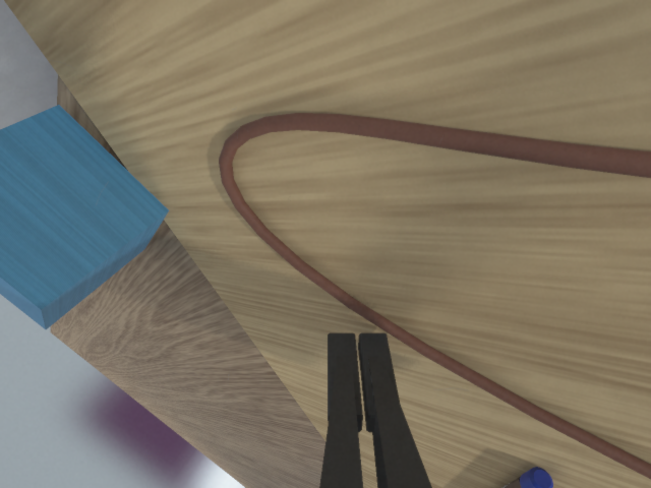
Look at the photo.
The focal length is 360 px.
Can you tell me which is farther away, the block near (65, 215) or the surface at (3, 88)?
surface at (3, 88)

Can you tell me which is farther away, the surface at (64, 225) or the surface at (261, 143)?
surface at (64, 225)

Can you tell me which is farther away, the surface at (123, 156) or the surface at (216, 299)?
surface at (216, 299)

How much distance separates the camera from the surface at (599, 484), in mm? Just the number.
112

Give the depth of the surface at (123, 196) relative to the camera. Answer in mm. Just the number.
128

